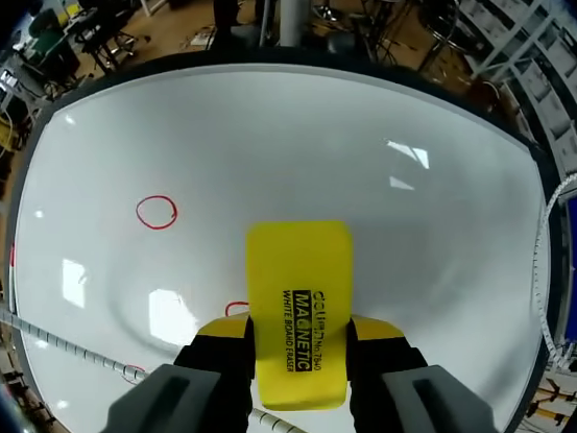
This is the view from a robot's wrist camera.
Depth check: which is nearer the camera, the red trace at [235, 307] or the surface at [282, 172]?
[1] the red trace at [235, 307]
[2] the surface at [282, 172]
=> 1
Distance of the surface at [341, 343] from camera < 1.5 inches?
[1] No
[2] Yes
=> 1
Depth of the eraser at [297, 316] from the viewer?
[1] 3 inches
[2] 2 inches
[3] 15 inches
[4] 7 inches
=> 1
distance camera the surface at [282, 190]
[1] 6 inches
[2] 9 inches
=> 1
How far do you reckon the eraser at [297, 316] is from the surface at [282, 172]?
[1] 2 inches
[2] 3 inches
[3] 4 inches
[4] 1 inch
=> 3
